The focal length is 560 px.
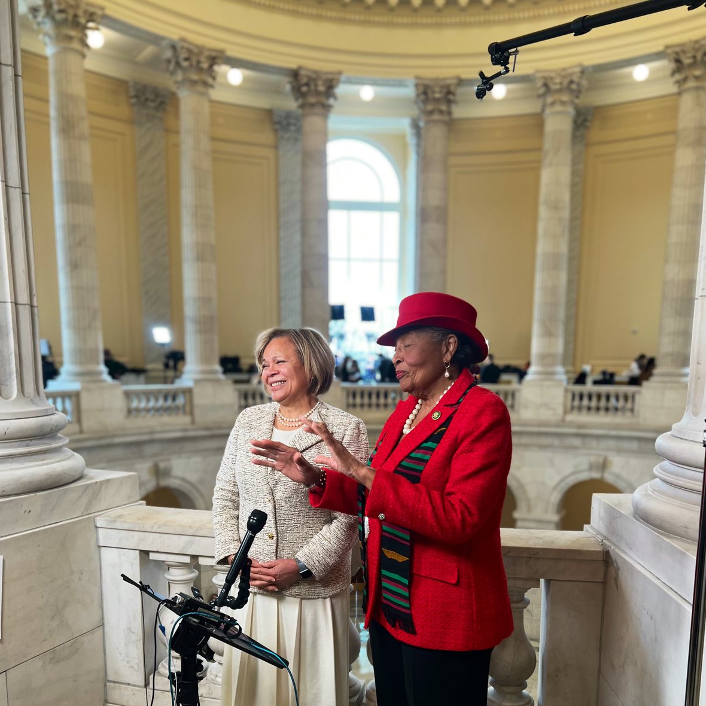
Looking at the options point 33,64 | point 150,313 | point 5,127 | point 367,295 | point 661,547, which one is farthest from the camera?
point 367,295

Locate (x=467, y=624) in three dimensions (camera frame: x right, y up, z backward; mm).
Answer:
(356, -846, -1735)

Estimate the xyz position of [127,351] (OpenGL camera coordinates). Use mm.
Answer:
(-5993, 39, -14843)

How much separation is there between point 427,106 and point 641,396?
835 centimetres

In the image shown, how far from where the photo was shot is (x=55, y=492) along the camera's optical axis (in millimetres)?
2720

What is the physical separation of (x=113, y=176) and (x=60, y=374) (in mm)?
6141

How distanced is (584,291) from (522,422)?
5.84 meters

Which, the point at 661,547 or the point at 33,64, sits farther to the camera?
the point at 33,64

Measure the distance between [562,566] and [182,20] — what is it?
42.7 feet

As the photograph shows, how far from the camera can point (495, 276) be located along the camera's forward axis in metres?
17.1

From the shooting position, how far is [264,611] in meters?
2.10

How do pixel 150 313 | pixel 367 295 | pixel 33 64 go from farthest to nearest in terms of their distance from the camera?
pixel 367 295 > pixel 150 313 > pixel 33 64

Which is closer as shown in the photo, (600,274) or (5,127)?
(5,127)

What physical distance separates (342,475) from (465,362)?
60 cm

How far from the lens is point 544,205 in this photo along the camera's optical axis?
12.9 meters

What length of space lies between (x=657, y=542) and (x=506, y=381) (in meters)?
13.7

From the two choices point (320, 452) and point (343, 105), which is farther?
point (343, 105)

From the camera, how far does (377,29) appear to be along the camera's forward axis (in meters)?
13.5

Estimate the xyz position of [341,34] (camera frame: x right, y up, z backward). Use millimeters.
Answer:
(-265, 7604, -13329)

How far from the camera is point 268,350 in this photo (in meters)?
2.20

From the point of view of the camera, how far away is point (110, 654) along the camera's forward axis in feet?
9.52

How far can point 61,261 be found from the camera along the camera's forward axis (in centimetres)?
1063

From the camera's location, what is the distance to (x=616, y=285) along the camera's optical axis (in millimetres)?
15855
